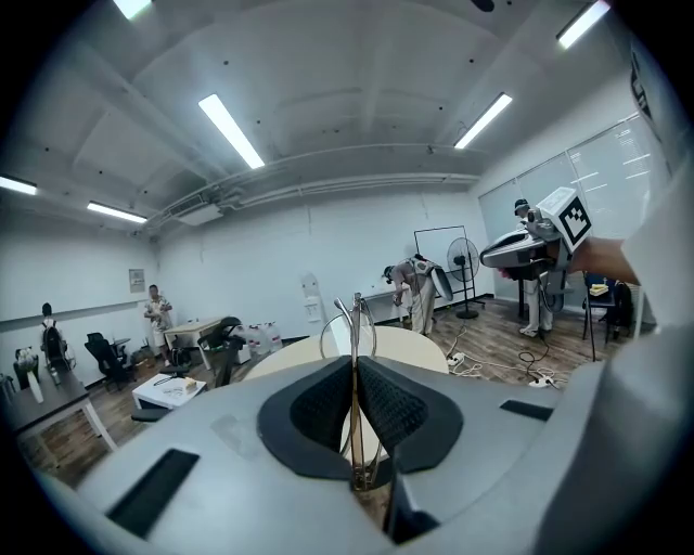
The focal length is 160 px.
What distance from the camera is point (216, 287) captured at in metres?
2.89

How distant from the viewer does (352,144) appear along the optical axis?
2.75m

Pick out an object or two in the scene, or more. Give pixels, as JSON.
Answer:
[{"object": "glasses", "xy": [349, 323]}]

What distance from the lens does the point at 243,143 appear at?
4.300 feet

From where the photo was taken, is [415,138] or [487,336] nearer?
[487,336]

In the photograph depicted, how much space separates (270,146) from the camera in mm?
2268

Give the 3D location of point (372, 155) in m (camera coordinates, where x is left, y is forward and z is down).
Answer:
(-0.468, 2.850, -2.473)

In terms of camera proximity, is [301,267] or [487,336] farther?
[301,267]

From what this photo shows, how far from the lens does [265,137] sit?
6.609 feet

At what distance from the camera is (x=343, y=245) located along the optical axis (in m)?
3.08

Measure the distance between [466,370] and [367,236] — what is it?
8.607ft

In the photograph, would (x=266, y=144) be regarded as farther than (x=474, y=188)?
No

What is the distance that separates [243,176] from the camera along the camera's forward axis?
2.39 m

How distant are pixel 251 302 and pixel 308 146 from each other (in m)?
3.22

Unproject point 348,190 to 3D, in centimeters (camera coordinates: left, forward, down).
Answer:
(1.4, 309.4, -177.6)

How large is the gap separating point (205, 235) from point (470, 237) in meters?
5.96

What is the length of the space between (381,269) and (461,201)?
2.59m

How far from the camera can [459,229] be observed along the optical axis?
2.92 m
